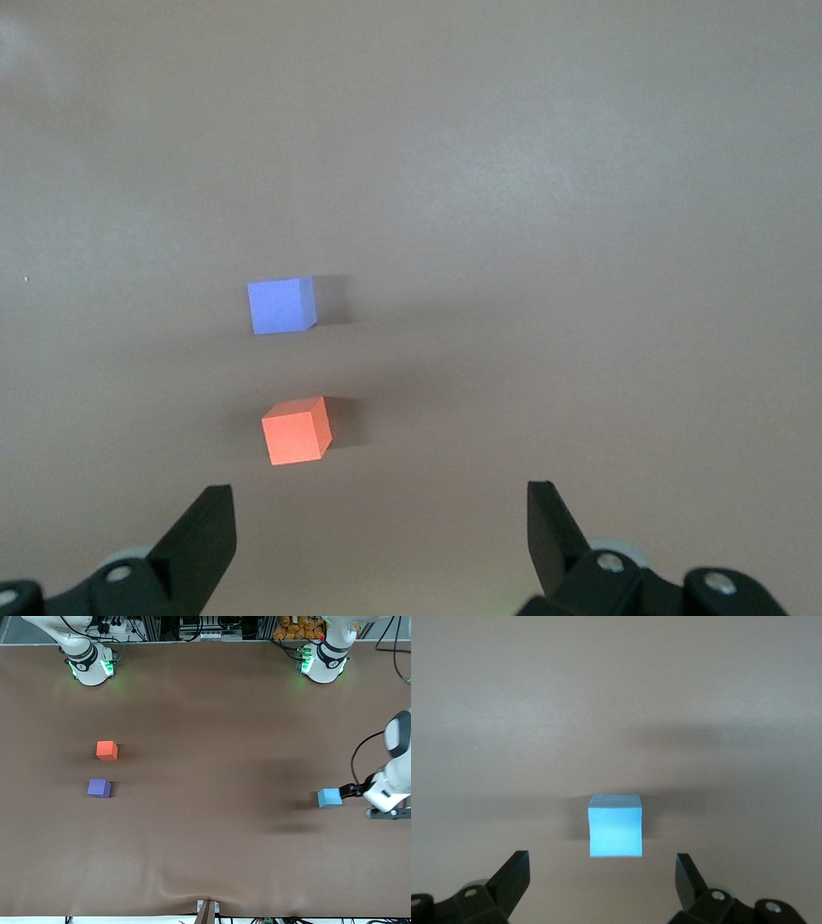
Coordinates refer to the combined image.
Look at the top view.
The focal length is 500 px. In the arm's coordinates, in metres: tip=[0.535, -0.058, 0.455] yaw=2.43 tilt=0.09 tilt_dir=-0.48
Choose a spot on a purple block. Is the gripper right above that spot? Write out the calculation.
Purple block: pixel (281, 306)
Spot straight below the gripper: (434, 308)
Gap right in the image: about -0.171 m
Gap up in the image: about 0.011 m
Image right, in the arm's axes = (cos(yaw), sin(yaw)) = (cos(2.43), sin(2.43)) = (-0.757, 0.653)
Image up, in the arm's axes = (-sin(yaw), cos(yaw)) = (-0.653, -0.757)
Move = gap right * image right + gap up * image up = -0.171 * (-0.757, 0.653) + 0.011 * (-0.653, -0.757) = (0.122, -0.120) m
Target = tip + move = (0.535, -0.058) + (0.122, -0.120) = (0.657, -0.178) m
Length of the move = sqrt(0.122^2 + (-0.120)^2) = 0.171 m
Lined up (within 0.02 m)? 0.171 >= 0.02, so no
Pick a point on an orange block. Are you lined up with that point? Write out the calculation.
Orange block: pixel (297, 430)
Spot straight below the gripper: (434, 308)
Gap right in the image: about -0.161 m
Gap up in the image: about -0.138 m
Image right, in the arm's axes = (cos(yaw), sin(yaw)) = (cos(2.43), sin(2.43)) = (-0.757, 0.653)
Image up, in the arm's axes = (-sin(yaw), cos(yaw)) = (-0.653, -0.757)
Move = gap right * image right + gap up * image up = -0.161 * (-0.757, 0.653) + (-0.138) * (-0.653, -0.757) = (0.212, -0.001) m
Target = tip + move = (0.535, -0.058) + (0.212, -0.001) = (0.747, -0.059) m
Length of the move = sqrt(0.212^2 + (-0.001)^2) = 0.212 m
Lined up (within 0.02 m)? 0.212 >= 0.02, so no
